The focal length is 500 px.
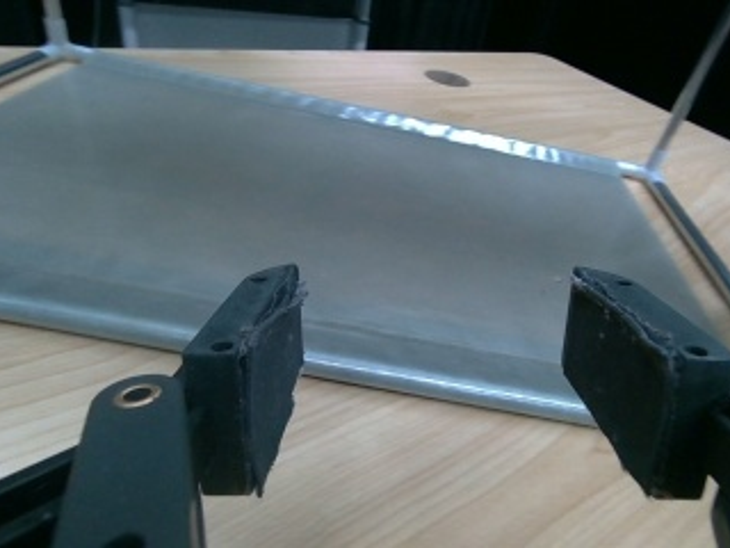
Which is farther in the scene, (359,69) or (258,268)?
(359,69)

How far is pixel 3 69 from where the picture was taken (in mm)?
353

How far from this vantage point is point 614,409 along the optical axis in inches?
3.23

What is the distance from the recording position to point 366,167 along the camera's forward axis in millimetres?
329

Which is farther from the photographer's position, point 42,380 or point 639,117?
point 639,117

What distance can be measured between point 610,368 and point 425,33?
2.401 meters

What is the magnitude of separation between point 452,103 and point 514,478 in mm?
371

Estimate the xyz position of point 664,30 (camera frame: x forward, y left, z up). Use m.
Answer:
(1.154, -0.726, 0.588)

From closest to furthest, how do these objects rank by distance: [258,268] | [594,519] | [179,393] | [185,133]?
[179,393]
[594,519]
[258,268]
[185,133]

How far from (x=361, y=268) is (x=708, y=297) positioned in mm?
205

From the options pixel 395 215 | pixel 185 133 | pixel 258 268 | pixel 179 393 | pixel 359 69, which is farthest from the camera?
pixel 359 69

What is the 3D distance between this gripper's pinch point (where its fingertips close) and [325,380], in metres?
0.092

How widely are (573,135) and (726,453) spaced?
0.440 m

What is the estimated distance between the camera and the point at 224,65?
0.438 m

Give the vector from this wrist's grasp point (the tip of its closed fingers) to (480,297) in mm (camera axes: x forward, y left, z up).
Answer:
(131, -42, -5)

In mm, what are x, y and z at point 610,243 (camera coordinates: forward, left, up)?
(306, -156, 20)

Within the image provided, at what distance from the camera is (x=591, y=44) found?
1352 millimetres

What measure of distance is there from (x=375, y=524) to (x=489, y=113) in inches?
15.69

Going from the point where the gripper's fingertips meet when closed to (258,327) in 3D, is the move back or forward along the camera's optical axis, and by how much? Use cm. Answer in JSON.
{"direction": "back", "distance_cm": 3.5}

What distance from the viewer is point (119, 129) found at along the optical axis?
0.315 metres

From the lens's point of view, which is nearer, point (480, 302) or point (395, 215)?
point (480, 302)

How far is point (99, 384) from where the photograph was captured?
0.573 ft

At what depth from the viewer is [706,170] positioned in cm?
44.3

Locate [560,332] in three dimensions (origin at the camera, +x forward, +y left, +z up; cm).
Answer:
(23.2, -9.4, -2.8)

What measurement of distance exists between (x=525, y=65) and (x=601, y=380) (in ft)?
2.084

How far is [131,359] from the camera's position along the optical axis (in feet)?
0.605

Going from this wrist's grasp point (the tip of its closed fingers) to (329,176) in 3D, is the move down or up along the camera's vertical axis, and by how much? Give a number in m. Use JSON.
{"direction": "up", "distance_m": 0.068}
